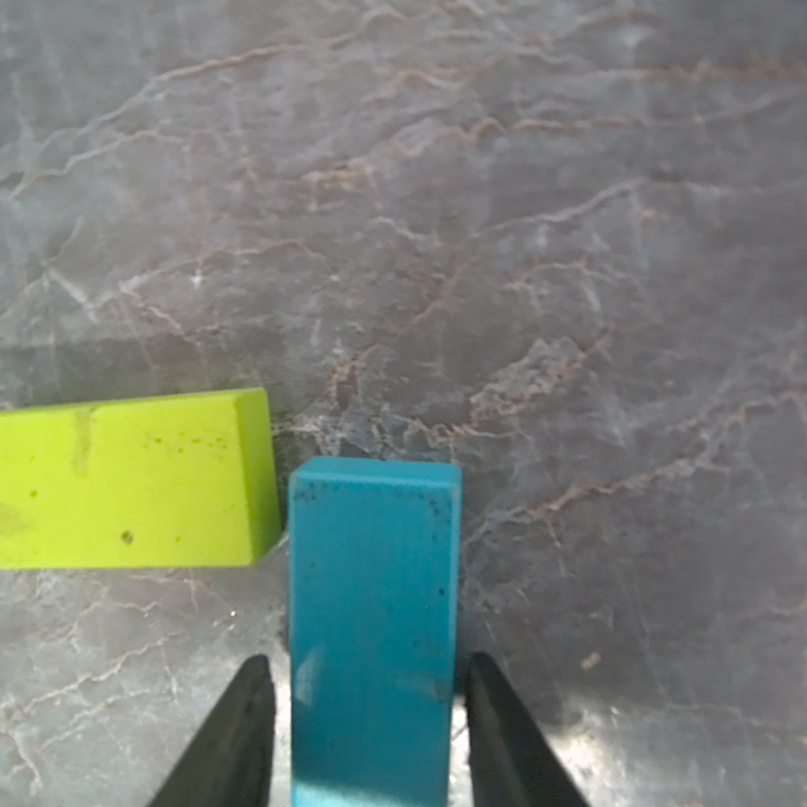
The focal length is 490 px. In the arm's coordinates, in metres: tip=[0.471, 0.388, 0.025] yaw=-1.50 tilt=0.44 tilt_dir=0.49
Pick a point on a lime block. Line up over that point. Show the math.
Lime block: pixel (119, 482)
Spot straight below the gripper: (375, 695)
Error right in the image ≈ -0.047 m
Error up in the image ≈ 0.038 m
Image right, in the arm's axes = (cos(yaw), sin(yaw)) = (cos(-1.50), sin(-1.50)) = (0.071, -0.997)
Image up, in the arm's axes = (-sin(yaw), cos(yaw)) = (0.997, 0.071)
Move = error right * image right + error up * image up = -0.047 * (0.071, -0.997) + 0.038 * (0.997, 0.071) = (0.035, 0.050) m
Goal = tip + move = (0.471, 0.388) + (0.035, 0.050) = (0.506, 0.438) m
Distance to move = sqrt(0.035^2 + 0.050^2) = 0.061 m
Already lined up (within 0.02 m)? 0.061 >= 0.02, so no
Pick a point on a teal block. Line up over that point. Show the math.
Teal block: pixel (372, 598)
Spot straight below the gripper: (375, 695)
Error right in the image ≈ 0.002 m
Error up in the image ≈ 0.022 m
Image right, in the arm's axes = (cos(yaw), sin(yaw)) = (cos(-1.50), sin(-1.50)) = (0.071, -0.997)
Image up, in the arm's axes = (-sin(yaw), cos(yaw)) = (0.997, 0.071)
Move = error right * image right + error up * image up = 0.002 * (0.071, -0.997) + 0.022 * (0.997, 0.071) = (0.022, 0.000) m
Goal = tip + move = (0.471, 0.388) + (0.022, 0.000) = (0.493, 0.388) m
Distance to move = sqrt(0.022^2 + 0.000^2) = 0.022 m
Already lined up (within 0.02 m)? 0.022 >= 0.02, so no
